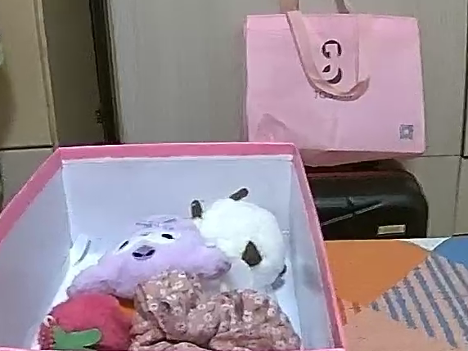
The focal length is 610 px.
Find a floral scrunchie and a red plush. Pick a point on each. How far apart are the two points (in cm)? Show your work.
Floral scrunchie: pixel (216, 317), depth ~ 34.7 cm
Red plush: pixel (85, 321), depth ~ 34.1 cm
Offset across the image ~ 7.5 cm
Depth offset = 34.7 - 34.1 = 0.6 cm
Total distance = sqrt(offset across the image**2 + depth offset**2) = sqrt(7.5**2 + 0.6**2) = 7.5 cm
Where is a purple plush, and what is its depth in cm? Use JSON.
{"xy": [155, 256], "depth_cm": 39.2}
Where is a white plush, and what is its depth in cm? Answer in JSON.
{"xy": [249, 240], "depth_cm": 45.5}
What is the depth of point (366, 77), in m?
1.009
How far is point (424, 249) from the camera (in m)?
0.548
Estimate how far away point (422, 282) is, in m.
0.497
